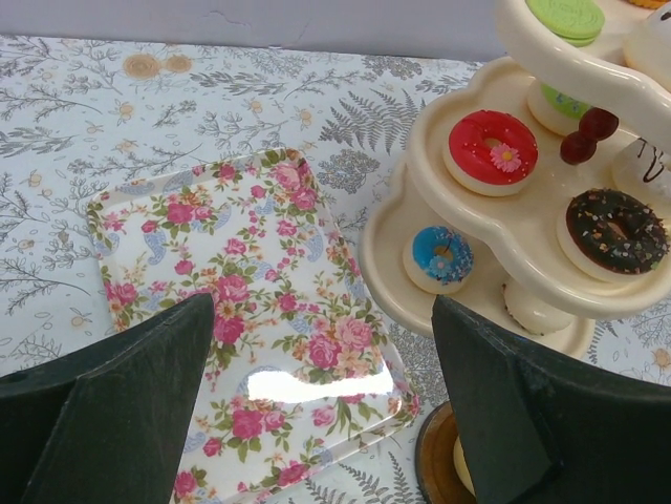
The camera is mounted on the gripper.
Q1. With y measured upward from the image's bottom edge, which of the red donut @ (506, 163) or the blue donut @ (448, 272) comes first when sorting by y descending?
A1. the red donut

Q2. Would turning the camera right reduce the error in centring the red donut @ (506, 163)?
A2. yes

